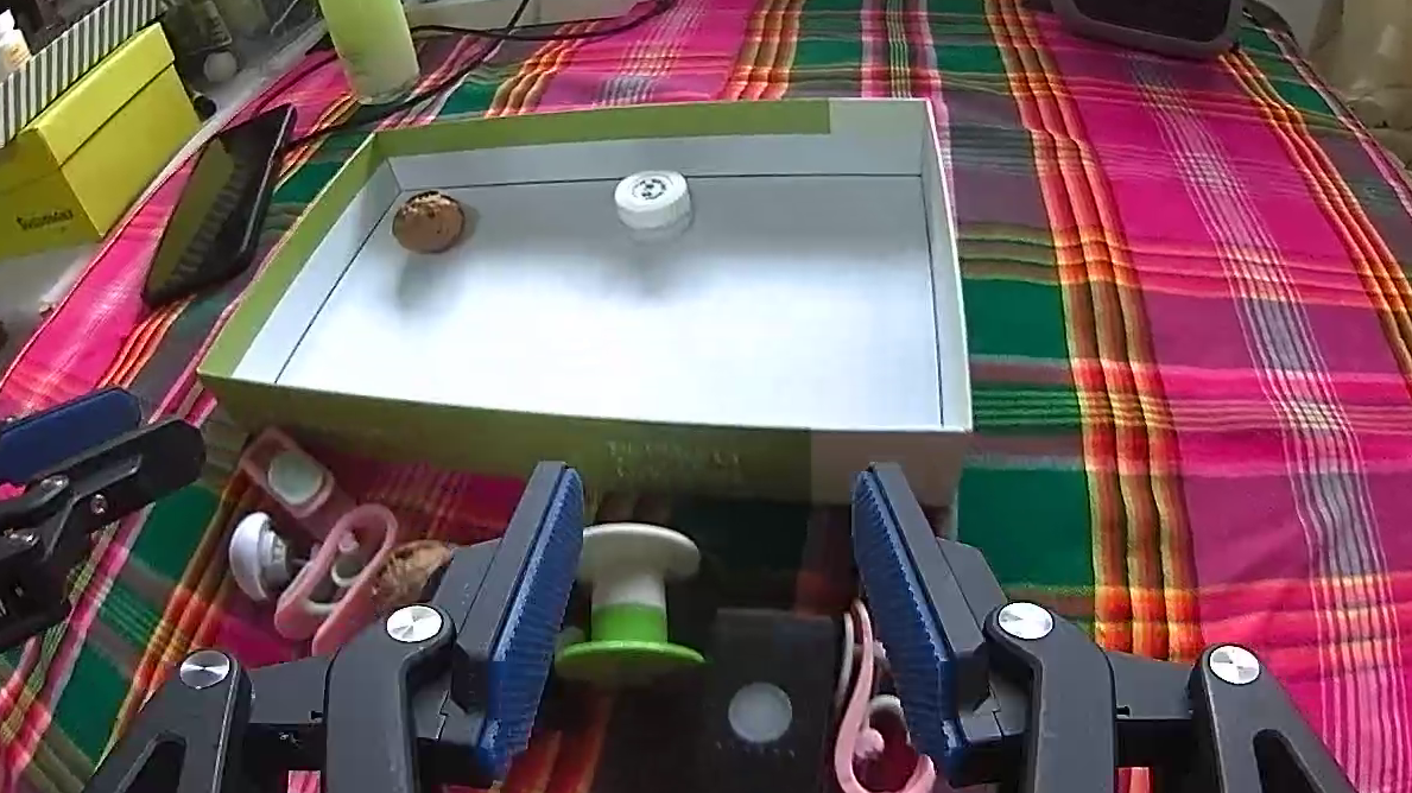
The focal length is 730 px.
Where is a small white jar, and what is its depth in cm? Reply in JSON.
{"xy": [653, 204], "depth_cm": 25.6}
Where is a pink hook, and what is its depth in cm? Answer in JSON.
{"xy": [863, 738], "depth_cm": 12.7}
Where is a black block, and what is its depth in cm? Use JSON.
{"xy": [757, 738], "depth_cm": 12.6}
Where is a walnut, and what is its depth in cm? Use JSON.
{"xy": [431, 222], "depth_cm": 26.8}
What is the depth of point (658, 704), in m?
0.153
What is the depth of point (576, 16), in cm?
44.9
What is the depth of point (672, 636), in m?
0.164
